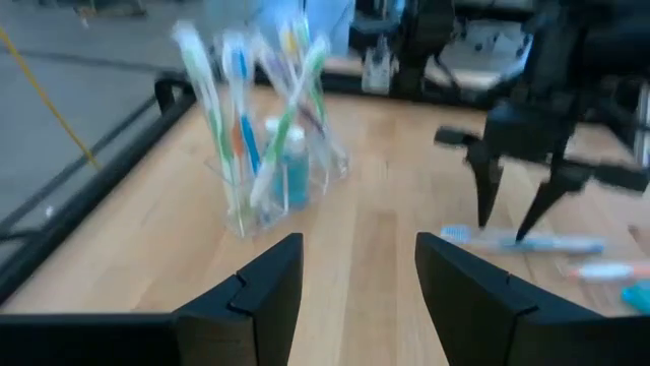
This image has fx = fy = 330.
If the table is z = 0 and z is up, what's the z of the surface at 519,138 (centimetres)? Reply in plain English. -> The surface at 519,138 is 14 cm above the table.
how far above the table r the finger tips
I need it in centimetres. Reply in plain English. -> To bring its tips level with the table, the hand must descend 20 cm.
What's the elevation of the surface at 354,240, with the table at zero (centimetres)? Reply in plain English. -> Relative to the table, the height of the surface at 354,240 is 0 cm.
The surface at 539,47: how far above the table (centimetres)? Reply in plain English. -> Relative to the table, the height of the surface at 539,47 is 19 cm.
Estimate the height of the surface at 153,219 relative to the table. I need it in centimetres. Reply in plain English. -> The surface at 153,219 is 0 cm above the table.
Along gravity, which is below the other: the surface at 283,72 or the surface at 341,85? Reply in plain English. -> The one that's lower is the surface at 341,85.
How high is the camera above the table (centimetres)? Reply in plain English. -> The camera is 29 cm above the table.
